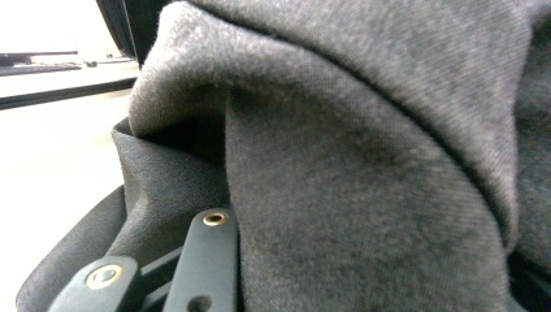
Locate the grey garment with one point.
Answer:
(364, 161)

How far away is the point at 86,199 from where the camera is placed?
50.6 centimetres
